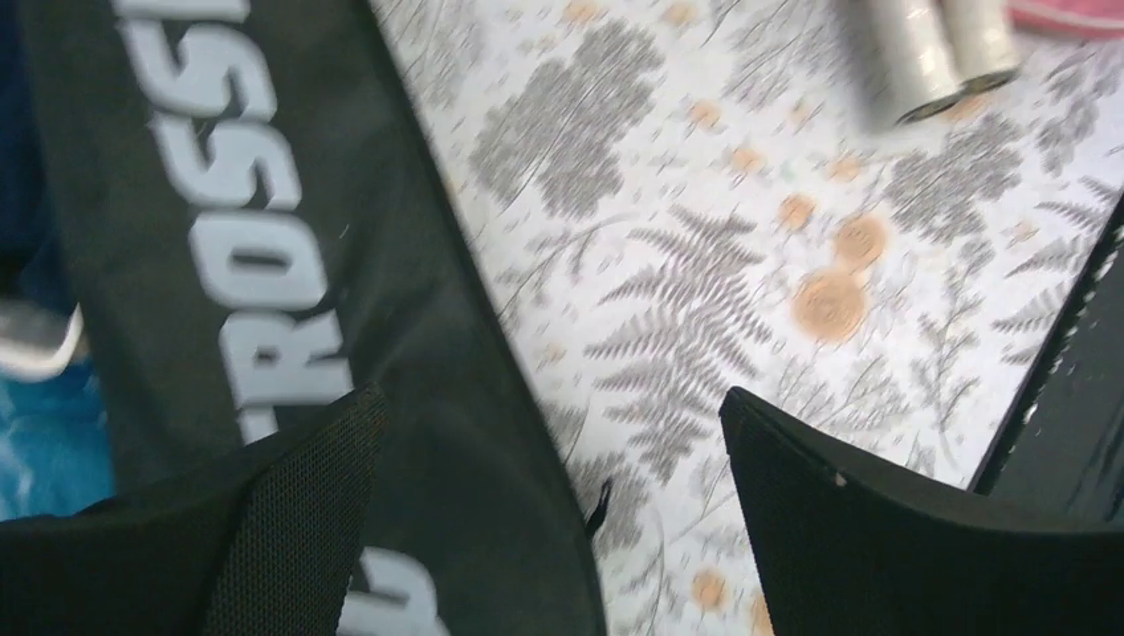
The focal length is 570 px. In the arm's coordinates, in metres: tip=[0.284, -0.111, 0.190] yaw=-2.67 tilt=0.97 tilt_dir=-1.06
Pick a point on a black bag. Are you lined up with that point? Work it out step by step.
Black bag: pixel (275, 278)
Where the gripper would land if it went straight down: (579, 386)
Offset right in the image ~ -0.134 m
Offset up in the image ~ 0.049 m
Image right, in the arm's axes = (cos(yaw), sin(yaw)) = (cos(-2.67), sin(-2.67)) = (-0.891, -0.454)
Image up, in the arm's axes = (-sin(yaw), cos(yaw)) = (0.454, -0.891)
Move = offset right * image right + offset up * image up = -0.134 * (-0.891, -0.454) + 0.049 * (0.454, -0.891) = (0.142, 0.017) m
Target = tip + move = (0.284, -0.111) + (0.142, 0.017) = (0.426, -0.094) m
Distance to move = sqrt(0.142**2 + 0.017**2) = 0.143 m
Lined up (within 0.02 m)? 0.143 >= 0.02, so no
